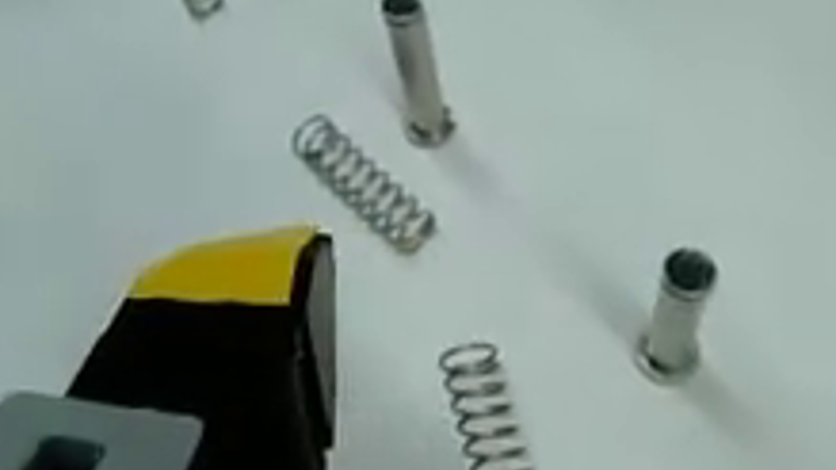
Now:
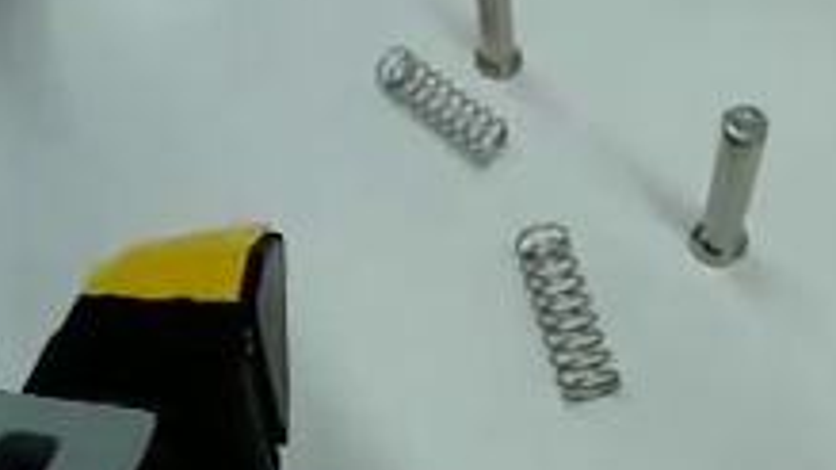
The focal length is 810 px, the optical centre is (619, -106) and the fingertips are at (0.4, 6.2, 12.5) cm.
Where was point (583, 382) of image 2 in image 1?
out of view
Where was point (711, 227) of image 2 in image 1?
[658, 341]
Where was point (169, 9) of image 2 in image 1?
[83, 49]
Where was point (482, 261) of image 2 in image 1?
[407, 372]
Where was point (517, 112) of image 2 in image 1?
[446, 191]
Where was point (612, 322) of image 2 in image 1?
[544, 451]
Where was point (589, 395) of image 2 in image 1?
out of view
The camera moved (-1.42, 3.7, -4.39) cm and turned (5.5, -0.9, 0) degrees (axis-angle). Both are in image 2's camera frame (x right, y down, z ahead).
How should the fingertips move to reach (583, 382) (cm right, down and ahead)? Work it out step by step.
In image 1: out of view, so can't triangulate
Depth by eye: about 18.2 cm
Right of the camera: about -1.0 cm
Down from the camera: about 12.6 cm
Offset = (right, down, depth) - fingertips = (-1.0, 12.6, 18.2) - (0.4, 6.2, 12.5) = (-1.4, 6.4, 5.7) cm
Between the fingers? no
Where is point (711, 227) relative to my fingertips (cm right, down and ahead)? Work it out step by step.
In image 1: (658, 341)
Lens distortion: too large to triangulate
Depth by eye: about 21.4 cm
Right of the camera: about 2.6 cm
Down from the camera: about 9.4 cm
Offset = (right, down, depth) - fingertips = (2.6, 9.4, 21.4) - (0.4, 6.2, 12.5) = (2.2, 3.2, 8.9) cm
Between the fingers? no
